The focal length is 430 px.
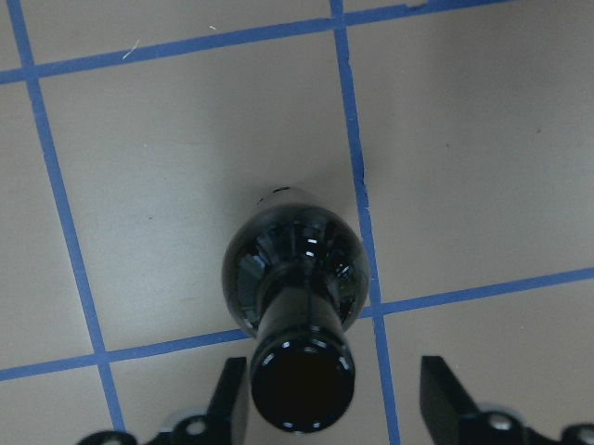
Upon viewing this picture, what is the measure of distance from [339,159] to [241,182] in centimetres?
8.1

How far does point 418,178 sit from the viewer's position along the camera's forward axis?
35.5 cm

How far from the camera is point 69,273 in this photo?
1.170 feet

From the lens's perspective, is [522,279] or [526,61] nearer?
[526,61]

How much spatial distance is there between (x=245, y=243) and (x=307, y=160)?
164mm

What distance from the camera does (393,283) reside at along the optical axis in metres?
0.370

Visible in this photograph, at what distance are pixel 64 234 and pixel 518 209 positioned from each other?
37.8cm

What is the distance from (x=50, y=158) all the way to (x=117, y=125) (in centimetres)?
6.0

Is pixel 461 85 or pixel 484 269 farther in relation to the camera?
pixel 484 269

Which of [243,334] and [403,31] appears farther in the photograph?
[243,334]

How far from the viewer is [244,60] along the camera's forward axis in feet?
1.096

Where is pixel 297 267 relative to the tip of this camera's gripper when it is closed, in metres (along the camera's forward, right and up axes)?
(0.021, -0.013, 0.039)

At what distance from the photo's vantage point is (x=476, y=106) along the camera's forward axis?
34.7cm

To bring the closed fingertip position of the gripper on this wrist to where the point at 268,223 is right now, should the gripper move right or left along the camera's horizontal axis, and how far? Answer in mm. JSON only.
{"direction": "left", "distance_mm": 27}

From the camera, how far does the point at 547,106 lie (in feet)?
1.146

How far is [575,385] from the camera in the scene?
1.288 feet

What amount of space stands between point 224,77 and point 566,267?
332mm

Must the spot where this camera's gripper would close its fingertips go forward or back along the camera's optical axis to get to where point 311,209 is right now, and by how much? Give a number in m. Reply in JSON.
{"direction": "forward", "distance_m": 0.052}

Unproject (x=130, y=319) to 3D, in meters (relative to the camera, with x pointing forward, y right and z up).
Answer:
(0.365, -0.145, -0.083)

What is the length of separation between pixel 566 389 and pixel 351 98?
0.329 metres

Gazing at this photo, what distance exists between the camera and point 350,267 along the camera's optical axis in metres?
0.201

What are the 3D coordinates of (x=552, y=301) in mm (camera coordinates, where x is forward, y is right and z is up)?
(378, 222, -71)

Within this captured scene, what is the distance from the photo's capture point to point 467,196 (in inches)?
14.15

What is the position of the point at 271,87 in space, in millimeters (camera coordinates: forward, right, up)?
(338, -23, 106)

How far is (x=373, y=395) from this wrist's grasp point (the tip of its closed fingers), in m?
0.252
